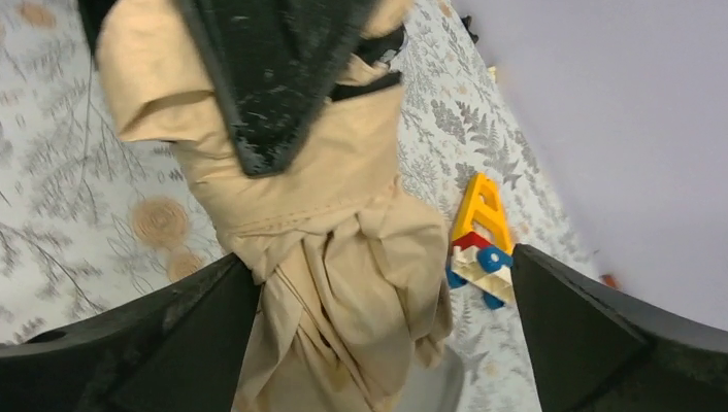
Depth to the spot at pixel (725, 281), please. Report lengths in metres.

0.616 m

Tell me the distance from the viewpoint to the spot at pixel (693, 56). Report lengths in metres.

0.558 m

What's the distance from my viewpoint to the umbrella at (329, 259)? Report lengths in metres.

0.128 m

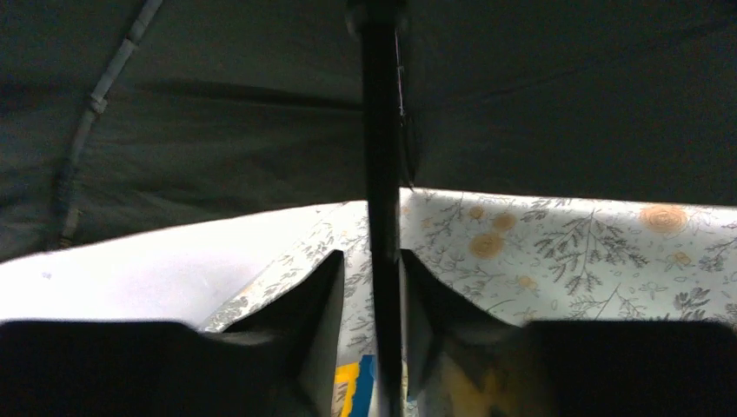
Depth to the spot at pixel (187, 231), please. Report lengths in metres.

0.498 m

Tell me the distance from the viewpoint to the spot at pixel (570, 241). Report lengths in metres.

0.414 m

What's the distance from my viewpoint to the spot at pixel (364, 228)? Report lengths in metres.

0.552 m

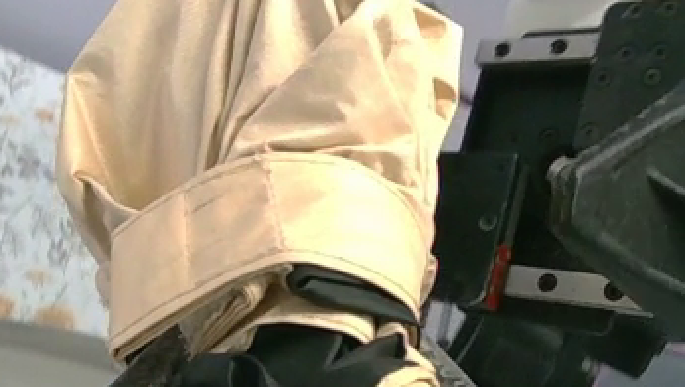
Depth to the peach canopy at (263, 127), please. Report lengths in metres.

0.132 m

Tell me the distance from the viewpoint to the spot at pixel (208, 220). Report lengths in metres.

0.120 m

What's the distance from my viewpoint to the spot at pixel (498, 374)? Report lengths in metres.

0.518 m

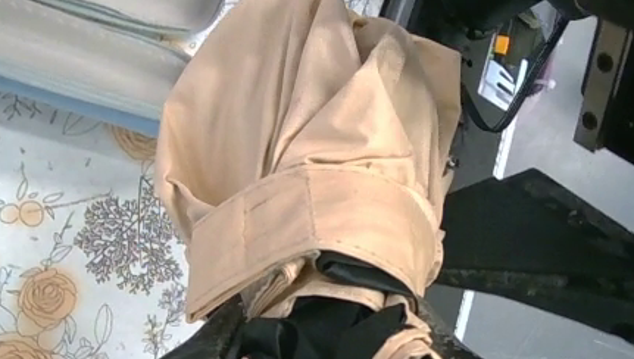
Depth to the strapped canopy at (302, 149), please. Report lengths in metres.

0.132 m

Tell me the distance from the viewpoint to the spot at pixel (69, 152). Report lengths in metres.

0.336 m

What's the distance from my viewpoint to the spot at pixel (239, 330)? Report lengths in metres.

0.115 m

